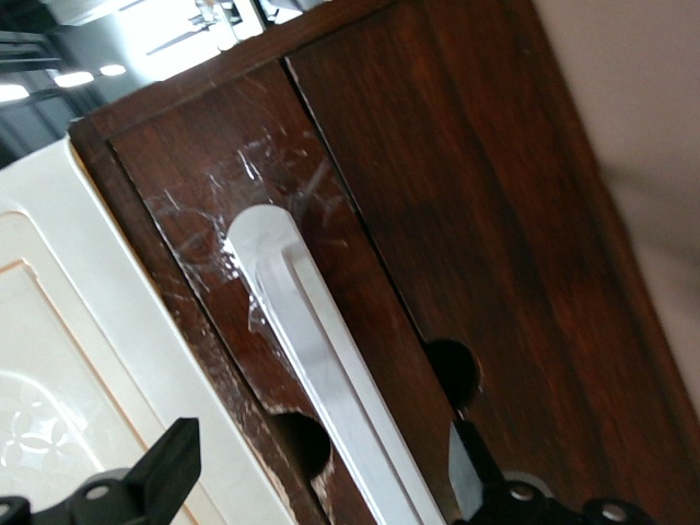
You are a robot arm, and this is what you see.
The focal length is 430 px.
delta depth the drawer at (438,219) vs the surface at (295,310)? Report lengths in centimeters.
2.9 centimeters
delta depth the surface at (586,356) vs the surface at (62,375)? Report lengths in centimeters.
3.7 centimeters
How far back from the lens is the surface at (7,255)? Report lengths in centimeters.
17.5 centimeters
